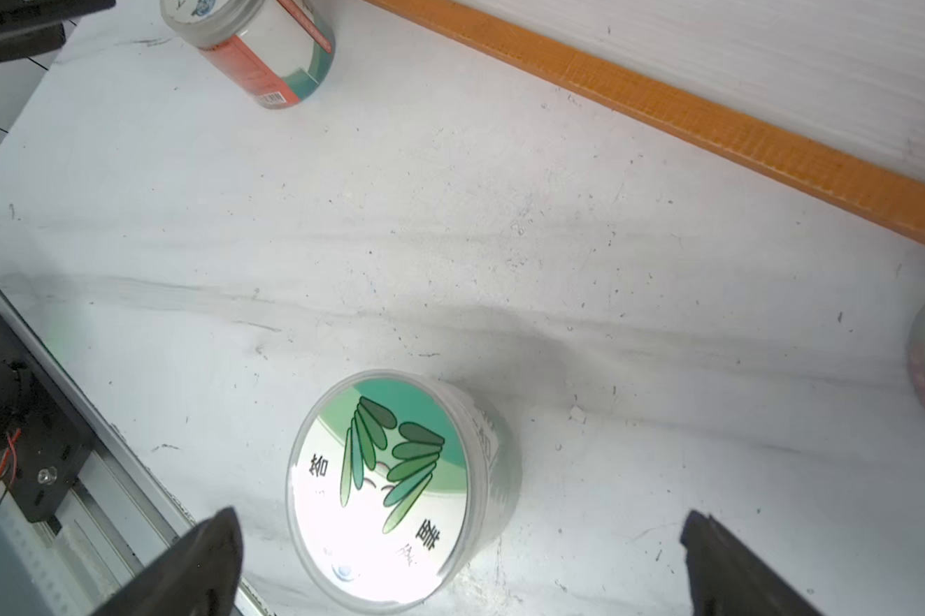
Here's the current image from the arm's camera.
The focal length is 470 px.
Question: tell me up or down in the wrist image to point at the jar at (236, 7)
Answer: up

Question: If the gripper were to line up with the jar at (236, 7), would it shift left or right?
Answer: left

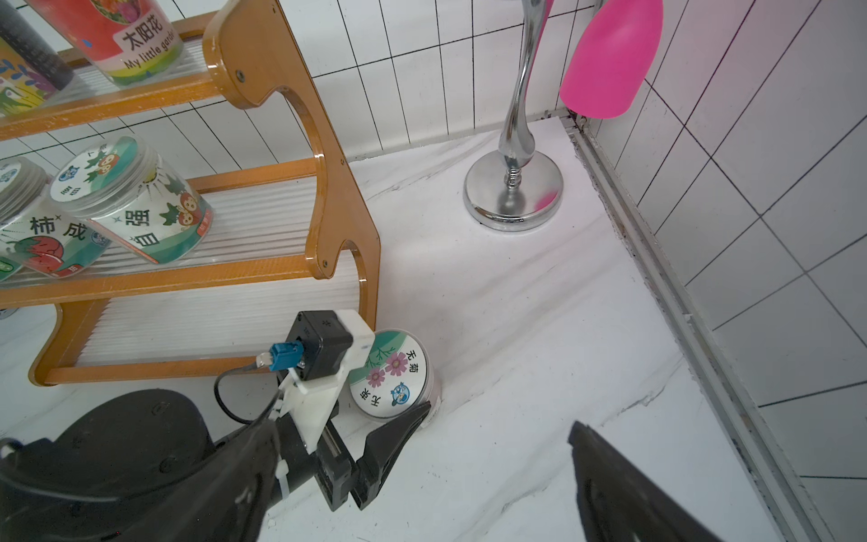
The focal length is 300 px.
Question: tell me up or down in the wrist image to point at the jar at (118, 187)
Answer: up

Question: If the gripper were to line up with the jar at (118, 187), would it shift left or right?
Answer: left

